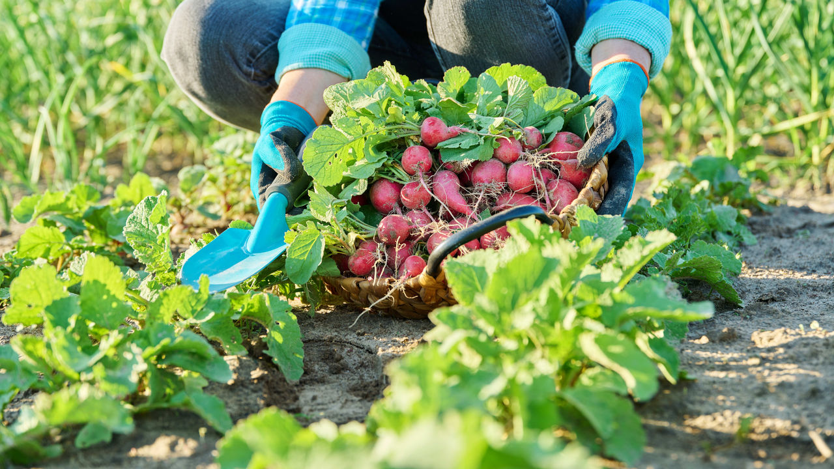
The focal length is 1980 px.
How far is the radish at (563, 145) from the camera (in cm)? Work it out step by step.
Edge pixels: (548, 145), (583, 145)
Physical size: about 3.6 cm
Size in the image = 583 - 548 = 35 px
Depth = focal length * physical size / size in the image = 1980 * 3.6 / 35 = 203.7 cm
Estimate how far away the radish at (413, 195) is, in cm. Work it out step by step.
Edge pixels: (401, 202), (428, 189)
Physical size: about 3.0 cm
Size in the image = sqrt((428 - 401)^2 + (202 - 189)^2) = 30 px
Depth = focal length * physical size / size in the image = 1980 * 3.0 / 30 = 198.0 cm
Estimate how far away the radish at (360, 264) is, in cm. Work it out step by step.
Edge pixels: (348, 262), (375, 262)
Physical size: about 2.7 cm
Size in the image = 375 - 348 = 27 px
Depth = focal length * physical size / size in the image = 1980 * 2.7 / 27 = 198.0 cm
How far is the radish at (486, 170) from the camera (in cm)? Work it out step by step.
Edge pixels: (471, 172), (506, 172)
Physical size: about 3.4 cm
Size in the image = 506 - 471 = 35 px
Depth = focal length * physical size / size in the image = 1980 * 3.4 / 35 = 192.3 cm
